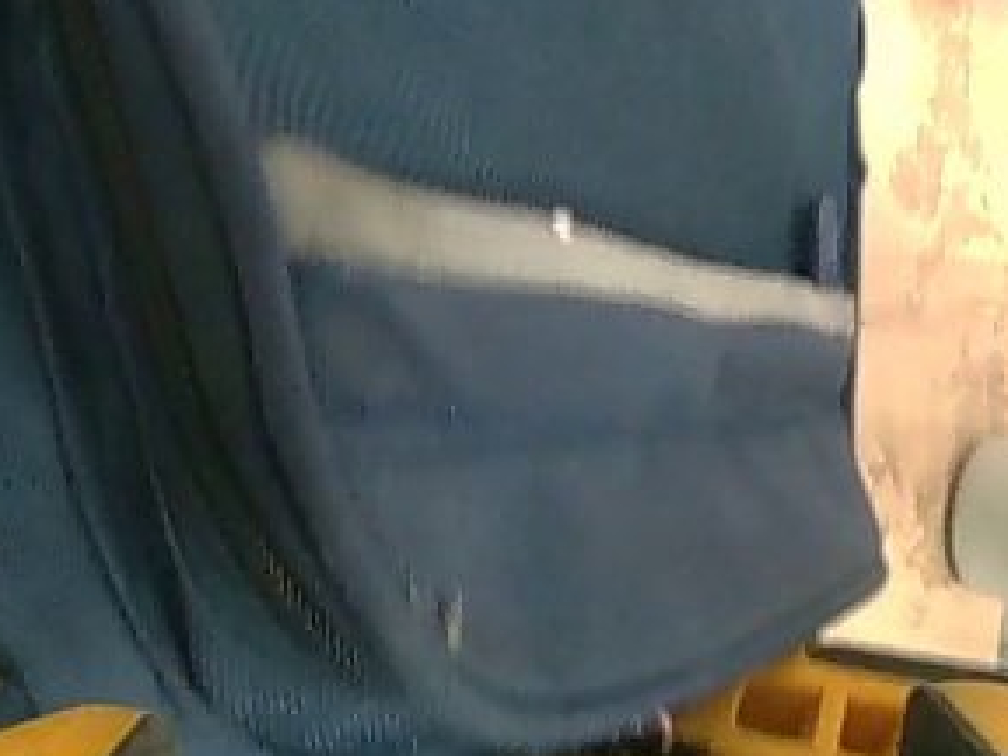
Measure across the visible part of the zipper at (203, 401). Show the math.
True span ≈ 5.9 cm
Edges: (59, 50), (301, 639)
Span in pixels = √((301 - 59)² + (639 - 50)²) = 637 px
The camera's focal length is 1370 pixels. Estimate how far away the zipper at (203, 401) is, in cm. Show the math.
Distance = focal length × true span / span in pixels = 1370 × 5.9 / 637 = 12.7 cm
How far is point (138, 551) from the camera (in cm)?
13.2
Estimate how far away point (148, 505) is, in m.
0.131
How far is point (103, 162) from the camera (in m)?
0.121
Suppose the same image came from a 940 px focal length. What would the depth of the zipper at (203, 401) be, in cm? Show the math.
Distance = focal length × true span / span in pixels = 940 × 5.9 / 637 = 8.7 cm
